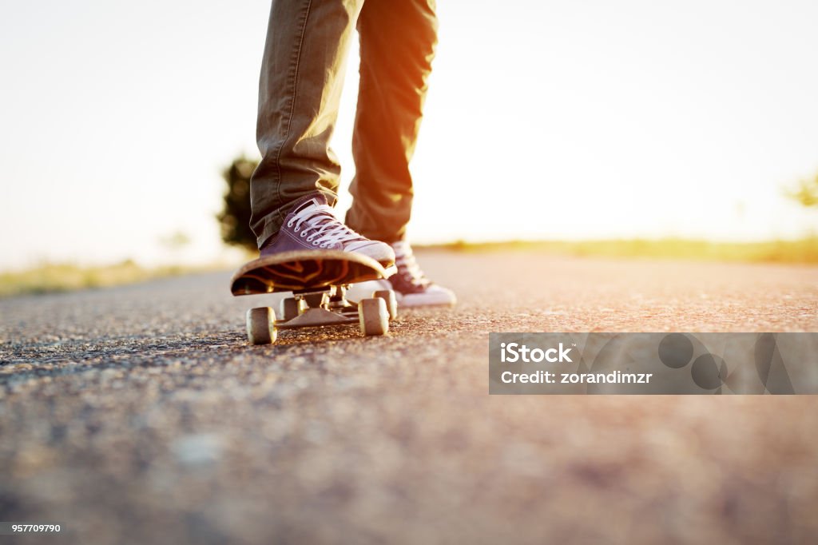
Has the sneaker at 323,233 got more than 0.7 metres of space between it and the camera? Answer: yes
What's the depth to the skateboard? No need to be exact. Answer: around 1.19 metres
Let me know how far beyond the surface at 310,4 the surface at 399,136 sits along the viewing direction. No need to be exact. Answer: around 0.32 metres
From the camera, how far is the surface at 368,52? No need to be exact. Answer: around 1.46 metres
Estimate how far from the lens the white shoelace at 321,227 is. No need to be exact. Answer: around 1.15 metres
